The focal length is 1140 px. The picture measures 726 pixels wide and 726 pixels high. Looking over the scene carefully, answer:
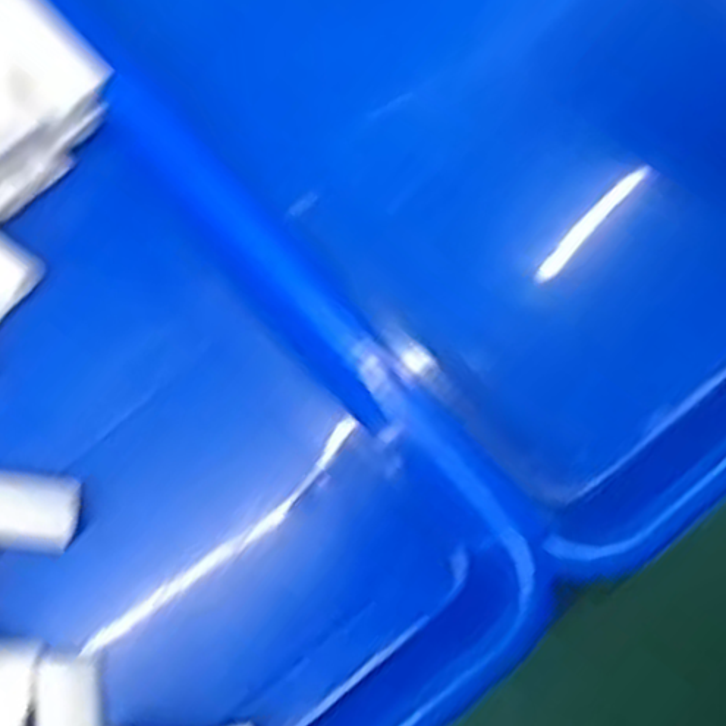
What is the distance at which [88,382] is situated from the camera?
0.345 m

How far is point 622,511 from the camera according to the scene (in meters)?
0.337

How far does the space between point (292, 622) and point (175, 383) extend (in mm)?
80

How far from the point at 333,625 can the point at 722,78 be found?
23.7 cm

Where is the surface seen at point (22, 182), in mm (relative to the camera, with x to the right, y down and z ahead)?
(-105, -56, 339)

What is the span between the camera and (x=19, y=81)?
323 millimetres

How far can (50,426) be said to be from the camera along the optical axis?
0.341 m

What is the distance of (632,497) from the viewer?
1.114 ft

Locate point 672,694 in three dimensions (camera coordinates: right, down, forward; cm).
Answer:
(9.3, 10.2, 37.5)

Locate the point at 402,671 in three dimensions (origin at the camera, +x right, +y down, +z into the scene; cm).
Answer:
(1.0, 8.7, 33.2)

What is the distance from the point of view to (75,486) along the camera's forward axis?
0.336 meters

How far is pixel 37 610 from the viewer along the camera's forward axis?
331 millimetres

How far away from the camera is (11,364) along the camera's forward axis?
0.338 metres

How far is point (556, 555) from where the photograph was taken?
12.74 inches
